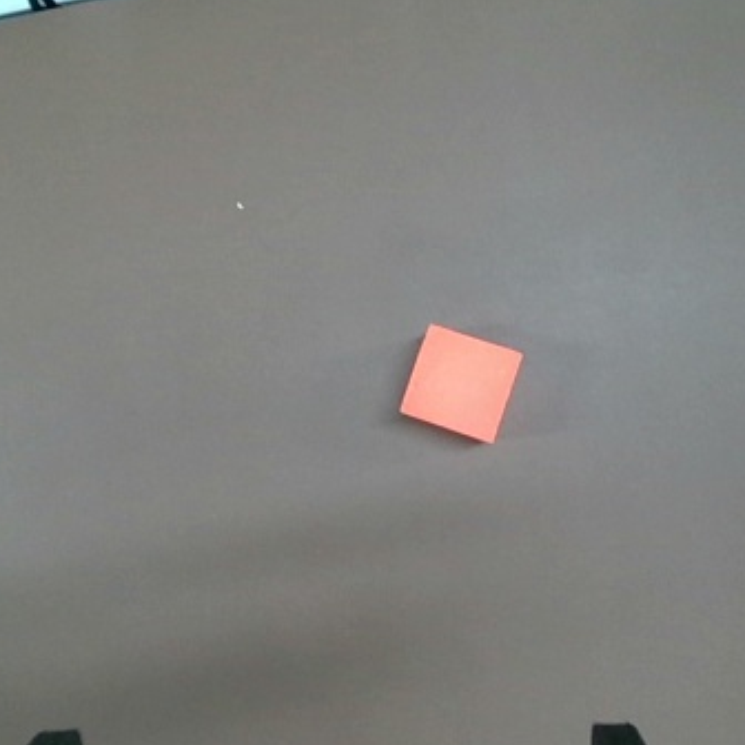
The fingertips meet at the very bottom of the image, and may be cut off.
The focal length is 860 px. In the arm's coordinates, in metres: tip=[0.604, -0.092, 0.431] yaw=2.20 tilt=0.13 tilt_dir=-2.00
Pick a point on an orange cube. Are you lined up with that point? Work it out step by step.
Orange cube: at (462, 382)
Spot straight below the gripper: (415, 513)
Error right in the picture ≈ 0.033 m
Error up in the picture ≈ 0.087 m
Picture right, in the arm's axes = (cos(yaw), sin(yaw)) = (cos(2.20), sin(2.20)) = (-0.589, 0.808)
Picture up, in the arm's axes = (-sin(yaw), cos(yaw)) = (-0.808, -0.589)
Move = error right × picture right + error up × picture up = 0.033 × (-0.589, 0.808) + 0.087 × (-0.808, -0.589) = (-0.090, -0.025) m
Target = tip + move = (0.604, -0.092) + (-0.090, -0.025) = (0.514, -0.117) m
Length of the move = √((-0.090)² + (-0.025)²) = 0.093 m
Lined up (within 0.02 m)? 0.093 ≥ 0.02, so no
